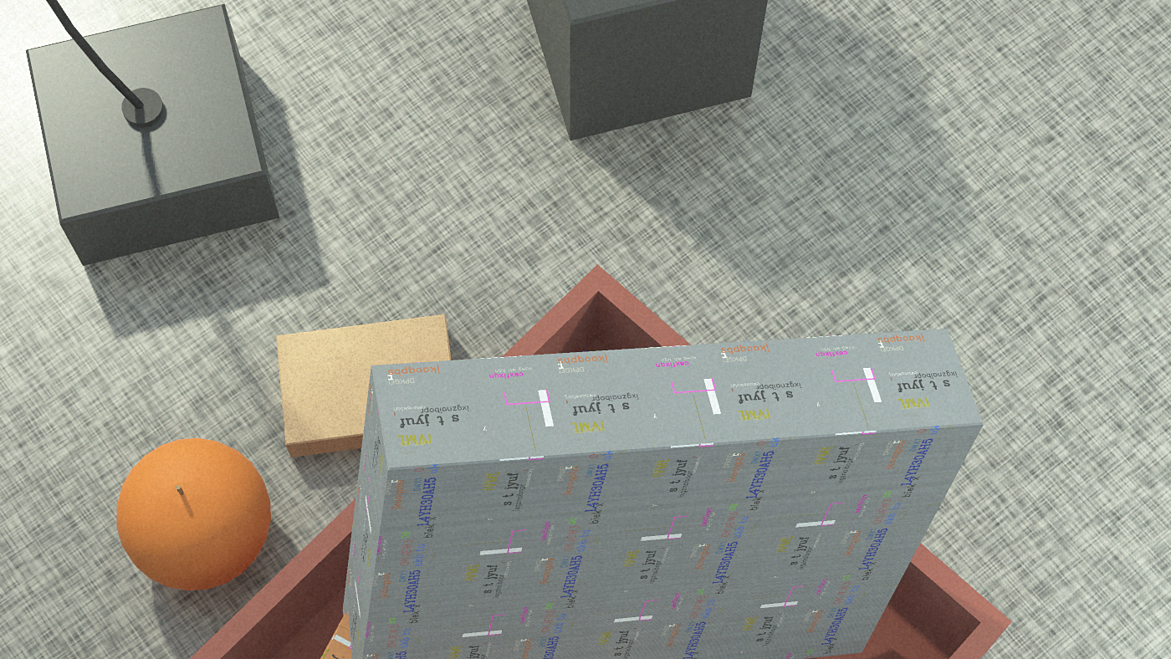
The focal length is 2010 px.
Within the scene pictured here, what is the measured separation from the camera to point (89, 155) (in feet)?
3.84

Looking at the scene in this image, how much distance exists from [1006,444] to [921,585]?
13.2 cm

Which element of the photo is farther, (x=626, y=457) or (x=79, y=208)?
(x=79, y=208)

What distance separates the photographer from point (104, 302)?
1205 millimetres

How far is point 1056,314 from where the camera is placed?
3.957ft

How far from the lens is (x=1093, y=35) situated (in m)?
1.28

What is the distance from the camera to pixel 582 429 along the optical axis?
2.853ft

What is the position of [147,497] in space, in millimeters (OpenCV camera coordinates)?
(-236, 90, 1081)

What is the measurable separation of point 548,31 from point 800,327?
23.5 centimetres

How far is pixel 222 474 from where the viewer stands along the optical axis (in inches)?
42.86

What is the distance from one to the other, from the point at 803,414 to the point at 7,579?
50.3 centimetres

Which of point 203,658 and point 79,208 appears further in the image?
point 79,208

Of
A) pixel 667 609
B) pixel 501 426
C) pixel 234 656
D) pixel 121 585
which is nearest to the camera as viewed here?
pixel 501 426

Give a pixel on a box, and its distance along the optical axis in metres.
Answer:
[341,376], 1.163 metres

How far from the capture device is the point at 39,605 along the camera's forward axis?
1.13 m

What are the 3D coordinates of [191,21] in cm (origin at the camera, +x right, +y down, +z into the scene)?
(-23.7, -18.5, 120.6)

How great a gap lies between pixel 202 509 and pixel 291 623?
8.3 cm

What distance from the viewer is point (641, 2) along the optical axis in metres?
1.12
